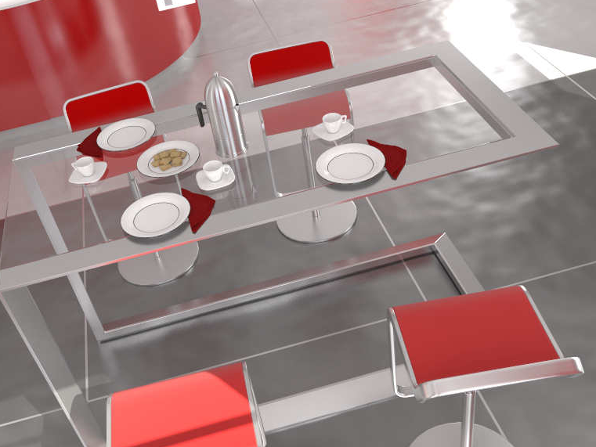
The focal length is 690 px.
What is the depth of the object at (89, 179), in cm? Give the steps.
Edge pixels: (68, 180), (107, 166)
Real span: about 13.8 cm
Apparent span = sqrt((107 - 68)^2 + (180 - 166)^2) = 41 px
Depth = focal length * real span / apparent span = 690 * 13.8 / 41 = 232.2 cm
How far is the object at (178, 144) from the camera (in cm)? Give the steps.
Edge pixels: (136, 167), (198, 150)
Real span: about 21.5 cm
Apparent span = sqrt((198 - 136)^2 + (167 - 150)^2) = 64 px
Depth = focal length * real span / apparent span = 690 * 21.5 / 64 = 231.8 cm
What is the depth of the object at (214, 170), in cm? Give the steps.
Edge pixels: (213, 160), (213, 182)
Real span: about 7.0 cm
Apparent span = 182 - 160 = 22 px
Depth = focal length * real span / apparent span = 690 * 7.0 / 22 = 219.5 cm
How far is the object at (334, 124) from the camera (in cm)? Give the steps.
Edge pixels: (322, 119), (346, 119)
Real span: about 8.0 cm
Apparent span = 346 - 322 = 24 px
Depth = focal length * real span / apparent span = 690 * 8.0 / 24 = 230.0 cm
